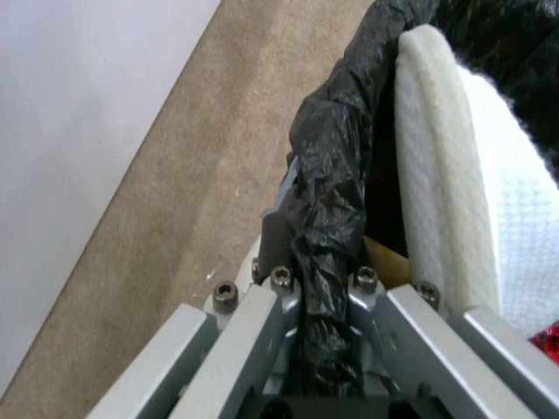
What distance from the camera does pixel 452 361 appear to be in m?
0.07

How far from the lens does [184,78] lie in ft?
2.03

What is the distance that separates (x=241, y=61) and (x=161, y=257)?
40.2 centimetres

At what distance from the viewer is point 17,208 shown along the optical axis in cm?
28.8

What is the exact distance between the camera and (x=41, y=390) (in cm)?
37.3

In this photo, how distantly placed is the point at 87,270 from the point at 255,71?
0.47 m

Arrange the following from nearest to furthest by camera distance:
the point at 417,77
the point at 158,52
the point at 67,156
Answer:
the point at 417,77 → the point at 67,156 → the point at 158,52

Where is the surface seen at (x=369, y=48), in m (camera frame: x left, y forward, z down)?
(-0.041, 0.132, -0.056)

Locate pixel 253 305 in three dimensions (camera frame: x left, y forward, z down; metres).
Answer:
(0.008, 0.084, 0.021)

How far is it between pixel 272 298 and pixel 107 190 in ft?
1.53

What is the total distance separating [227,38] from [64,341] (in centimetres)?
57.1

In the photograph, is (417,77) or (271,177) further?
(271,177)

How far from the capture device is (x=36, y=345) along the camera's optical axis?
388 mm

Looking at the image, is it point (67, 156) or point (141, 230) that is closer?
point (67, 156)

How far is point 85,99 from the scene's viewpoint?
331 mm

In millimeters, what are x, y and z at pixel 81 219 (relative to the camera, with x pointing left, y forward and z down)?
(290, 413, 12)

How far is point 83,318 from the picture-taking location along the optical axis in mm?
415

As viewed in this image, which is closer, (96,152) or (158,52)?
(96,152)

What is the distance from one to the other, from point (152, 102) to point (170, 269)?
0.755 ft

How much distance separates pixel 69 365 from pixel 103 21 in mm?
341

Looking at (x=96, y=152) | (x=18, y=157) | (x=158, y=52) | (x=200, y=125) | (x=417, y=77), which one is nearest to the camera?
(x=417, y=77)

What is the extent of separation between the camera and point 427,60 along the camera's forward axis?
0.405 ft

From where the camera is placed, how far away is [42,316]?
387 millimetres
